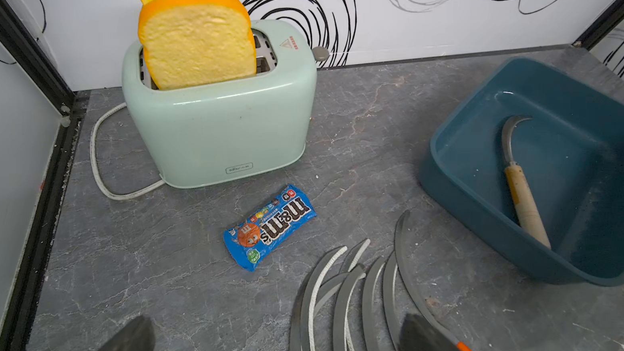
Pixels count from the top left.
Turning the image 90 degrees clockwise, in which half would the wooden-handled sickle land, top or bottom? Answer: Bottom.
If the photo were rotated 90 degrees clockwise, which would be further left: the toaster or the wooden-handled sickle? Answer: The wooden-handled sickle.
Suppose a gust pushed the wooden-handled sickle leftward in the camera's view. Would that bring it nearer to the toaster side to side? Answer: Yes.
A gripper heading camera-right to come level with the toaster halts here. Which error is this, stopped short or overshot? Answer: Overshot.
